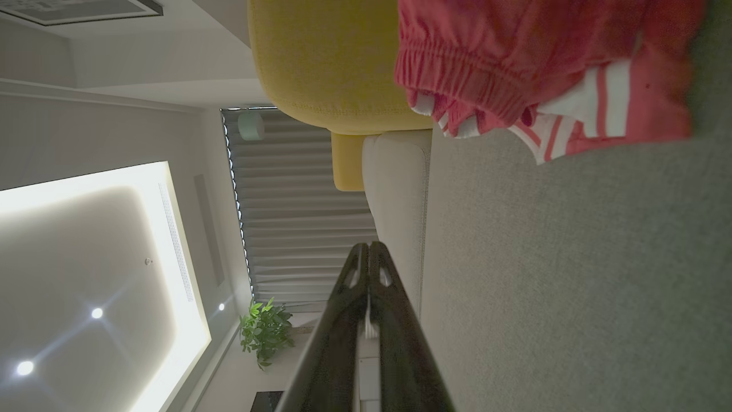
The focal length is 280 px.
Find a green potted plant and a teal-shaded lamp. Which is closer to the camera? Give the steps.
Green potted plant: at (265, 325), depth ≈ 358.9 cm
Teal-shaded lamp: at (250, 122), depth ≈ 307.0 cm
Compare the depths: 307.0 < 358.9
Answer: teal-shaded lamp
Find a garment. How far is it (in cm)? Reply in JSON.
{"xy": [621, 107], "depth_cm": 10.2}
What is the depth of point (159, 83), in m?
1.670
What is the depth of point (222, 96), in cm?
245.3
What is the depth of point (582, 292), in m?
0.141
